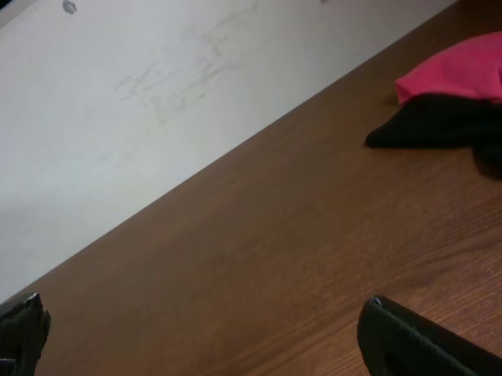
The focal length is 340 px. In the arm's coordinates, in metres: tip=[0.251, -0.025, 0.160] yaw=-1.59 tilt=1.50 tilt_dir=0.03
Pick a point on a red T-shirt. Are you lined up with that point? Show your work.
Red T-shirt: at (477, 63)
Where the gripper would land if lowered straight down: below the picture
Gap right in the picture ≈ 0.251 m
Gap up in the picture ≈ 0.310 m
Picture right, in the arm's axes = (cos(yaw), sin(yaw)) = (cos(-1.59), sin(-1.59)) = (-0.019, -1.000)
Picture up, in the arm's axes = (-sin(yaw), cos(yaw)) = (1.000, -0.019)
Move = gap right * picture right + gap up * picture up = 0.251 * (-0.019, -1.000) + 0.310 * (1.000, -0.019) = (0.305, -0.257) m
New position = tip + move = (0.251, -0.025) + (0.305, -0.257) = (0.556, -0.282) m
Length of the move = sqrt(0.305^2 + (-0.257)^2) = 0.399 m
Lined up (within 0.02 m)? 0.399 >= 0.02, so no
